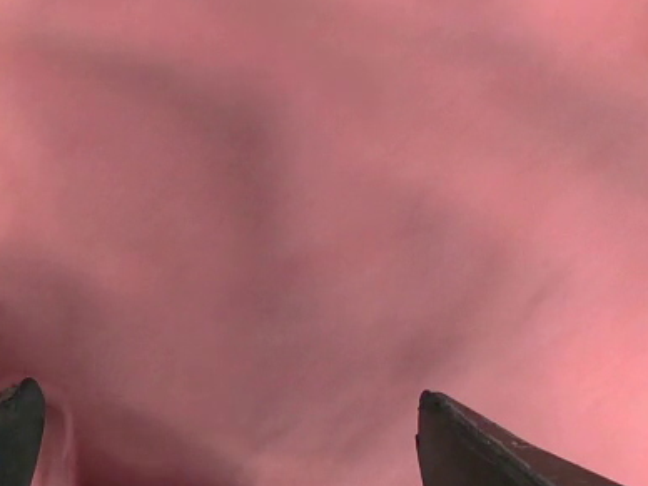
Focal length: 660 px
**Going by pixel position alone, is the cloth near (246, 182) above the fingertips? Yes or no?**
Yes

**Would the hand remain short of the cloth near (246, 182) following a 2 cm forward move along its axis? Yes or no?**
Yes

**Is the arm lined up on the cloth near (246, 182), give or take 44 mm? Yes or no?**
Yes

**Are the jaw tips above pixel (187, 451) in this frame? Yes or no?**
Yes

